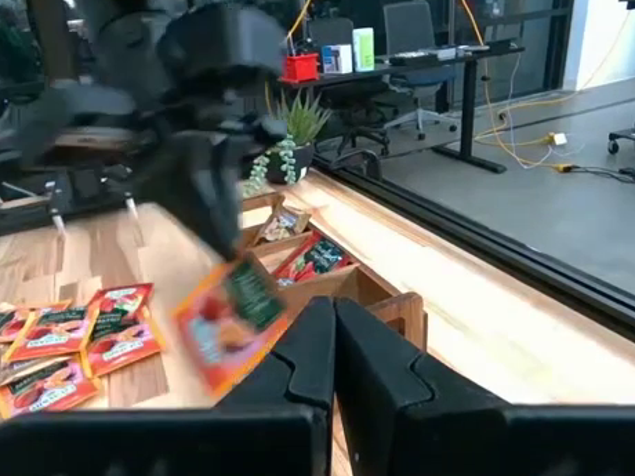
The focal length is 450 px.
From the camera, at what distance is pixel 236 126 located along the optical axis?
0.302 metres

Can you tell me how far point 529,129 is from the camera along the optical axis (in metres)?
3.989

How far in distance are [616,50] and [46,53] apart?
593.6cm

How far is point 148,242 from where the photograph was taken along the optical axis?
572mm

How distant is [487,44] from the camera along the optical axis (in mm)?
2872

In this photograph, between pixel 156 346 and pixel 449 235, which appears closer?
pixel 156 346

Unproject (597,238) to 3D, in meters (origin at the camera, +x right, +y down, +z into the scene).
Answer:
(1.359, 0.000, 2.222)

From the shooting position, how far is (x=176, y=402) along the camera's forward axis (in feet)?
1.035

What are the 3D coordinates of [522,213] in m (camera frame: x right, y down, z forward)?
(1.144, -0.139, 2.544)

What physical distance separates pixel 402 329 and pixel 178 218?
15.6 cm

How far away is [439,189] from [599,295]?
2697 millimetres

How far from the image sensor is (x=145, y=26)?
256 millimetres

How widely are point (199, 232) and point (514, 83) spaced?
5.479 meters

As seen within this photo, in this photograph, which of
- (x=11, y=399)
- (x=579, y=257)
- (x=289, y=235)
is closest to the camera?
(x=11, y=399)

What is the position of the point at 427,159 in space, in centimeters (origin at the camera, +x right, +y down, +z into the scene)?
(85.5, -61.7, 353.8)

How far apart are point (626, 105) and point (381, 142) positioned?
259.1 centimetres

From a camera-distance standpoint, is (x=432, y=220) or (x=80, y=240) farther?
(x=80, y=240)

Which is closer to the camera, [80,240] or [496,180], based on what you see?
[80,240]

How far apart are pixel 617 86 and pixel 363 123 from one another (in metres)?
3.494

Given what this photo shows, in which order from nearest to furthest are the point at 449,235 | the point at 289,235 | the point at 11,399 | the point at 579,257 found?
the point at 11,399
the point at 289,235
the point at 449,235
the point at 579,257

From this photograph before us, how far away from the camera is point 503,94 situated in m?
4.127

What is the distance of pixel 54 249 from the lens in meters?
0.576

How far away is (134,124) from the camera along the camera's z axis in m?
0.242
